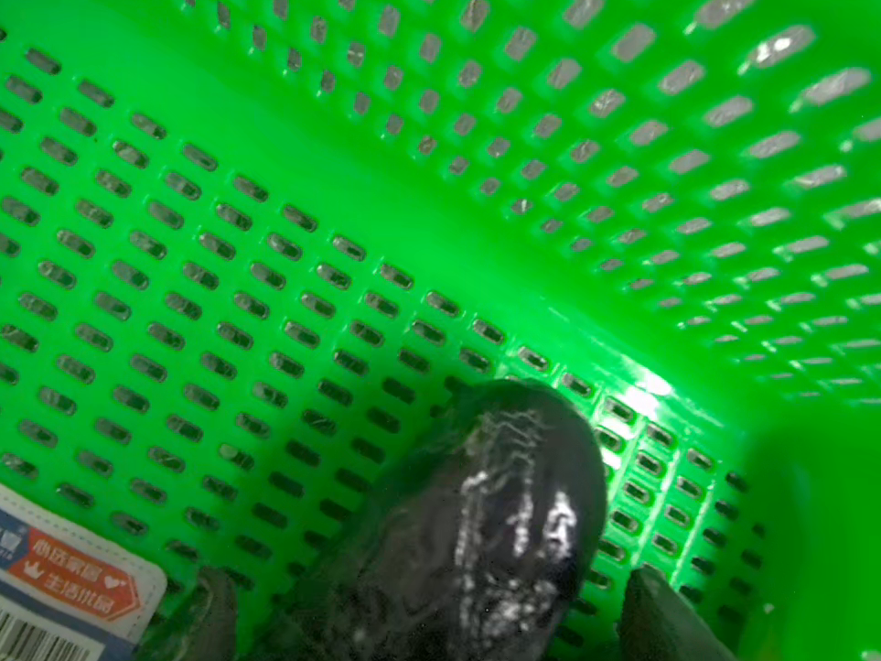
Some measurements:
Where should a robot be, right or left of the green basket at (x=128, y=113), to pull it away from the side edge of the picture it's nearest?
right
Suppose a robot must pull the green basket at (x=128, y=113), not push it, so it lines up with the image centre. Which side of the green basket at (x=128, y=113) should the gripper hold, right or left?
right
